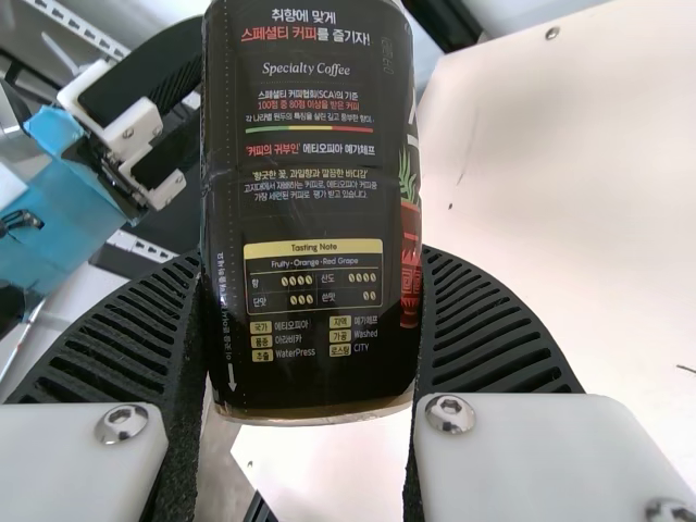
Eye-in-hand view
Input: Depth estimate for the spot at pixel <589, 250>, please. Report lengths in inches. Number only.
Output: 12.7
Input: How far is the spot at pixel <228, 16> from me, looking through this camera (inches)? Number only.
Output: 3.9
Input: Say whether the spot at pixel <342, 165> sits closer to the lens than the spot at pixel <17, 61> does.
Output: yes
Input: What's the depth to the spot at pixel <603, 143> (inches)? Number only.
Output: 13.7
Input: Quick check: how far is the spot at pixel <409, 224> from the spot at pixel <618, 126> (inches)? Number only.
Output: 13.0
